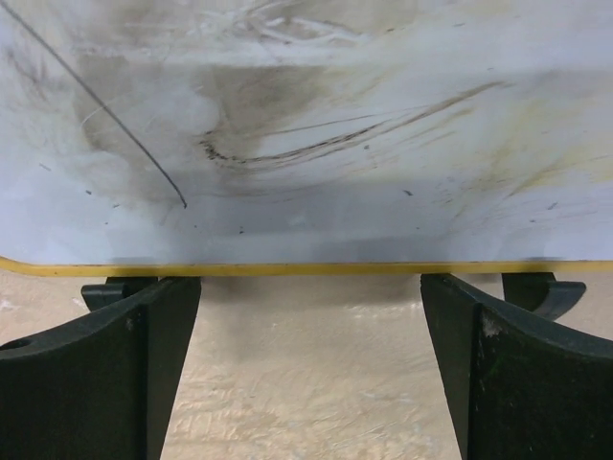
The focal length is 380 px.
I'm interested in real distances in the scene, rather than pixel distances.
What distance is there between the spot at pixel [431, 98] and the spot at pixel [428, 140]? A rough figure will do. 1 centimeter
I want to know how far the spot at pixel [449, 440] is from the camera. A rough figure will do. 18 centimeters
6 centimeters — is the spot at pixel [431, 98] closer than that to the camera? No
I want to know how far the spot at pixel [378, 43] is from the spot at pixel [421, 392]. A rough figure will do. 15 centimeters
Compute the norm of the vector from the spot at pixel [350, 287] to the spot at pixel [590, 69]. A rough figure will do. 11 centimeters
